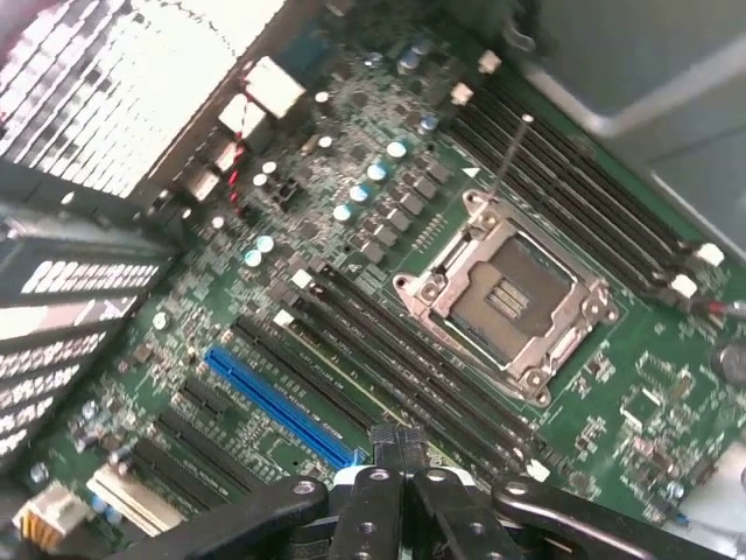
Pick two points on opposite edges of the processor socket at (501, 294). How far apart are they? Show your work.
Actual span ≈ 8.4 cm
Edges: (444, 247), (571, 352)
Apparent span = sqrt((571 - 444)^2 + (352 - 247)^2) = 165 px
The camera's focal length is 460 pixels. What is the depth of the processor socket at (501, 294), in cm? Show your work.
Distance from the camera = focal length * actual span / apparent span = 460 * 8.4 / 165 = 23.4 cm
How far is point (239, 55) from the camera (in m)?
0.191
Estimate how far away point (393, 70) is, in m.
0.230
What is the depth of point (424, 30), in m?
0.230
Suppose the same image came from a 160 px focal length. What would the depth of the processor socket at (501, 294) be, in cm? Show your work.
Distance from the camera = focal length * actual span / apparent span = 160 * 8.4 / 165 = 8.1 cm
